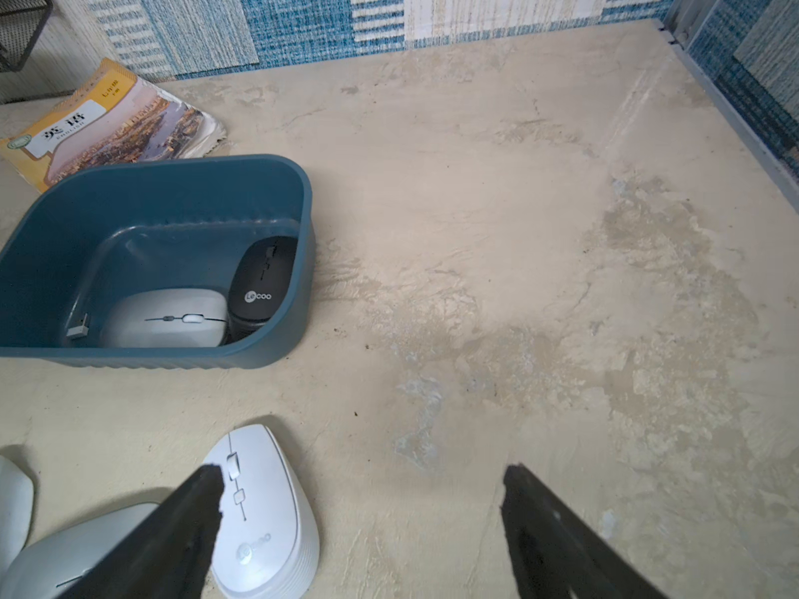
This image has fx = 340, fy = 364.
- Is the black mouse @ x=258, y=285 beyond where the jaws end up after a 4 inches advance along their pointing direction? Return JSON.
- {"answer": true}
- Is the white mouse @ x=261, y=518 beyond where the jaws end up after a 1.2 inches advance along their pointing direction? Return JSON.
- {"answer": true}
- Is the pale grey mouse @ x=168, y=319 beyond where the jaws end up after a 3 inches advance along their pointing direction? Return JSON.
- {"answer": true}
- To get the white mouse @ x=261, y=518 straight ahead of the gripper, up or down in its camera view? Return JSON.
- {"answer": "down"}
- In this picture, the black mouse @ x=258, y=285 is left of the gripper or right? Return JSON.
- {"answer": "left"}
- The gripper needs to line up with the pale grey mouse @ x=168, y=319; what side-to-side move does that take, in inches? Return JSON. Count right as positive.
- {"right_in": -6.1}
